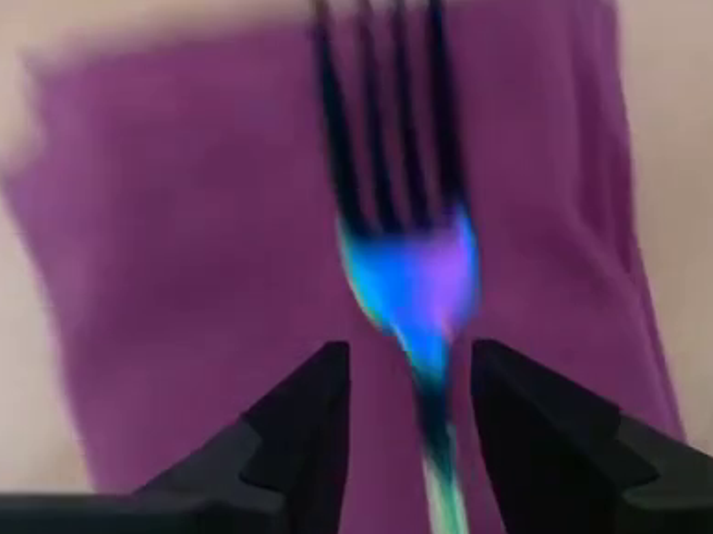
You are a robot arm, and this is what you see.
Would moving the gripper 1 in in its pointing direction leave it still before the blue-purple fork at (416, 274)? No
